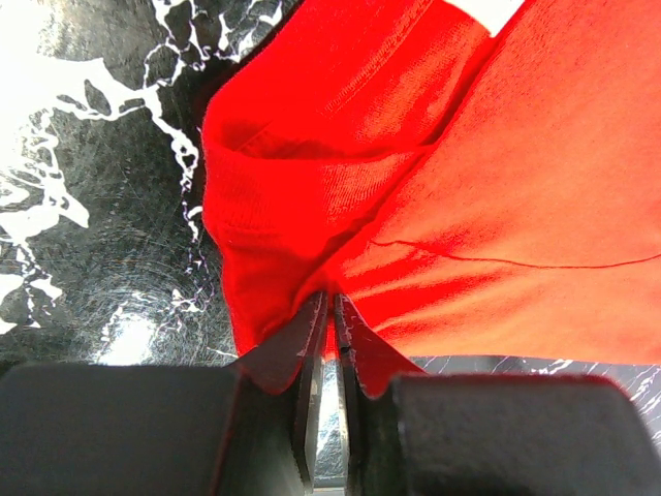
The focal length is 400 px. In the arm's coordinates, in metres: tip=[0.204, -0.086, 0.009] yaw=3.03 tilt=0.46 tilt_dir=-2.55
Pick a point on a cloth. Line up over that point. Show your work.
Cloth: at (450, 175)
Spot straight below the gripper: (326, 304)
Offset right in the image ≈ 0.042 m
Offset up in the image ≈ 0.046 m
Image right, in the arm's axes = (cos(yaw), sin(yaw)) = (cos(3.03), sin(3.03)) = (-0.994, 0.111)
Image up, in the arm's axes = (-sin(yaw), cos(yaw)) = (-0.111, -0.994)
Move = offset right × image right + offset up × image up = 0.042 × (-0.994, 0.111) + 0.046 × (-0.111, -0.994) = (-0.047, -0.041) m
Target = tip + move = (0.204, -0.086) + (-0.047, -0.041) = (0.157, -0.127) m
Length of the move = √((-0.047)² + (-0.041)²) = 0.062 m
Lined up before moving (within 0.02 m)? 0.062 ≥ 0.02, so no
